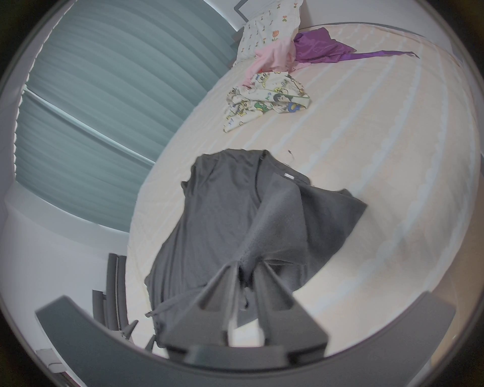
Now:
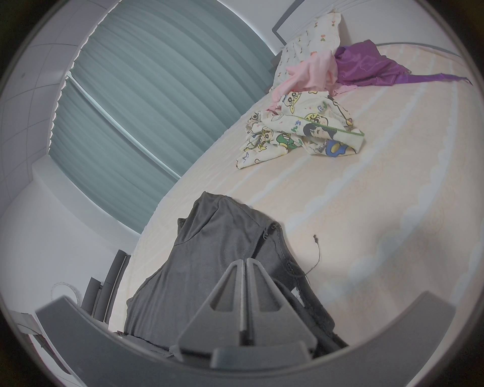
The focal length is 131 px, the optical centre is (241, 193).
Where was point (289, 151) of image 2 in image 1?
[264, 113]
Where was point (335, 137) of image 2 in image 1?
[292, 100]
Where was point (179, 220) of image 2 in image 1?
[182, 183]
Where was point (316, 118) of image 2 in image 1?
[280, 90]
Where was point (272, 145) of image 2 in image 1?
[250, 110]
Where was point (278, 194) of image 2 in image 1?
[262, 138]
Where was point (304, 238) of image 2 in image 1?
[283, 153]
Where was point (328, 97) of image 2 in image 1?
[288, 75]
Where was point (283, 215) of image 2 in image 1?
[268, 147]
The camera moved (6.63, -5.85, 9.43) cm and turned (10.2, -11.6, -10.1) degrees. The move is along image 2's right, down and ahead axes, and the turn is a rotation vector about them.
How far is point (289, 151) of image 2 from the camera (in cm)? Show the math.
Match in image 1: (264, 113)
Lens distortion: too large to triangulate
Depth by eye: about 22.2 cm
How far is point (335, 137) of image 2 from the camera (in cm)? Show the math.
Match in image 1: (292, 100)
Lens distortion: too large to triangulate
Depth by eye: about 12.1 cm
